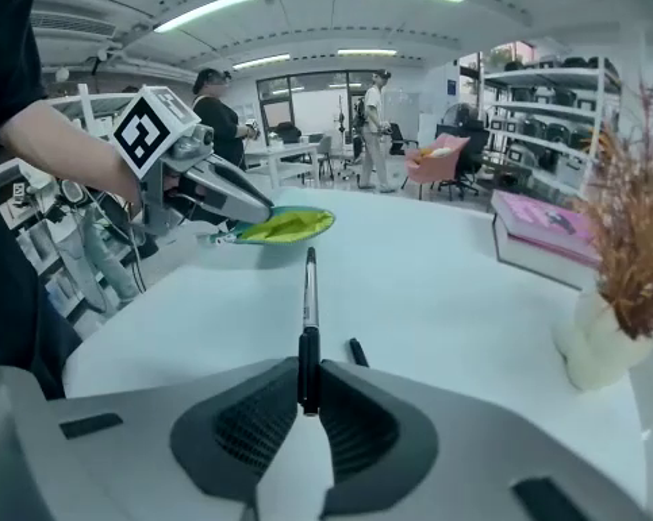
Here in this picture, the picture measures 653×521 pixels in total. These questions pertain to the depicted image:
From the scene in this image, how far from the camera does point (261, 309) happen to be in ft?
0.78

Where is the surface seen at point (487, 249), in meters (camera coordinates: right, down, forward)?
(0.292, -0.022, 0.323)

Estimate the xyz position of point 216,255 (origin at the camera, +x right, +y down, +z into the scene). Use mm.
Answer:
(-200, -9, 344)

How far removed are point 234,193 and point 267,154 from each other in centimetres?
160.7

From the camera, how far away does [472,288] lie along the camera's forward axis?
251 mm

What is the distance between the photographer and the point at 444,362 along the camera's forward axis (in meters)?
0.17

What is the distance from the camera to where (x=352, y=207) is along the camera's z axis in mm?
488

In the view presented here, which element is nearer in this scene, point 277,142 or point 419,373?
point 419,373

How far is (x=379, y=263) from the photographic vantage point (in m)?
0.30

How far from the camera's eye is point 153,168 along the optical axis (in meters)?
0.16

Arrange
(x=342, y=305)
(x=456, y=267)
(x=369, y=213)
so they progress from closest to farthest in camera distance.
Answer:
(x=342, y=305), (x=456, y=267), (x=369, y=213)

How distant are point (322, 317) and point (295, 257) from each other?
0.430 ft

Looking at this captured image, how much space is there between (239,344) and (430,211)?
47.5cm

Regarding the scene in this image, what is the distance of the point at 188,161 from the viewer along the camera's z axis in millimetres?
182

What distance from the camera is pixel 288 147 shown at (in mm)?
1731

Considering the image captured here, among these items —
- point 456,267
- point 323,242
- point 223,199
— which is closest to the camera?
point 223,199

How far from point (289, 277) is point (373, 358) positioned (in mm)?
158

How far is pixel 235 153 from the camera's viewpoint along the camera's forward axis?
4.295 ft

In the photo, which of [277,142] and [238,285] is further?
[277,142]

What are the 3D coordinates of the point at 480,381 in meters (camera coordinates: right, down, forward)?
(0.146, 0.111, 0.151)

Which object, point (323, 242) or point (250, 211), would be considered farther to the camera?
point (323, 242)

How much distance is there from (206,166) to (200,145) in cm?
2.9

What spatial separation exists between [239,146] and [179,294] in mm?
1446
